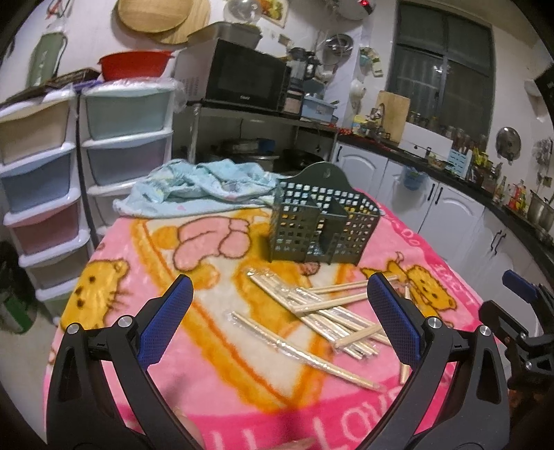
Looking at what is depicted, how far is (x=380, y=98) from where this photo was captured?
160.7 cm

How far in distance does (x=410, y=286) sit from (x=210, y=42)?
961mm

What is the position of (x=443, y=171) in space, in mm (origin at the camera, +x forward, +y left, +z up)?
(1241, -1276, 372)

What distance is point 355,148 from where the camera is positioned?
1449mm

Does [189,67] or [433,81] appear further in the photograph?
[433,81]

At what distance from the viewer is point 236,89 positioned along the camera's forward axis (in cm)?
71.2

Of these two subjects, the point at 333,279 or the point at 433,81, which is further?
the point at 433,81

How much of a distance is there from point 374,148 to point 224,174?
1.216 metres

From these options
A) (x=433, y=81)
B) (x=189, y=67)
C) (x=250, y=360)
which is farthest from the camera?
(x=433, y=81)

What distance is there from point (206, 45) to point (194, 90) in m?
0.197

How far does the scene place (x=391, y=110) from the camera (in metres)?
1.583

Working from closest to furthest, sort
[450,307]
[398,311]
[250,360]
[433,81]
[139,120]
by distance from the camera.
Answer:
[398,311] → [250,360] → [450,307] → [139,120] → [433,81]

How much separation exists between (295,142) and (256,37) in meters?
1.114

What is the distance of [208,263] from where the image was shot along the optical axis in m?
0.316

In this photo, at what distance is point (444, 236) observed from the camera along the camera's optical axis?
3.851ft

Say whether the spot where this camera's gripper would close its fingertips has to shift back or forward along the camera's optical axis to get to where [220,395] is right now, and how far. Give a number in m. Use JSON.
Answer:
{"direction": "forward", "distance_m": 0.019}

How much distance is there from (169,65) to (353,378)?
121.0cm

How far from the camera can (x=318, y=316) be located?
25.9cm

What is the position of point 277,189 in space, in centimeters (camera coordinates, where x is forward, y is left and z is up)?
(34.1, -0.1, 4.9)

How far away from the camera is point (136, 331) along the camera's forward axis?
6.0cm

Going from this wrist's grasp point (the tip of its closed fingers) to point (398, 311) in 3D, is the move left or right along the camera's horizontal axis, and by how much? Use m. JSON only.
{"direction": "right", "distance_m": 0.052}

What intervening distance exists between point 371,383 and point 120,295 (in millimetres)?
330

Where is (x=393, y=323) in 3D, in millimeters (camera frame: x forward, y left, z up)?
(77, -51, -45)

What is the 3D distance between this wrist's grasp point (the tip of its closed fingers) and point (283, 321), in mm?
151

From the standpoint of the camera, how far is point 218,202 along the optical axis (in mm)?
486

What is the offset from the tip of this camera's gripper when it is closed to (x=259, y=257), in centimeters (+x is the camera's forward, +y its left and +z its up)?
(22.3, 2.8, -2.7)

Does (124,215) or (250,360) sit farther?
(124,215)
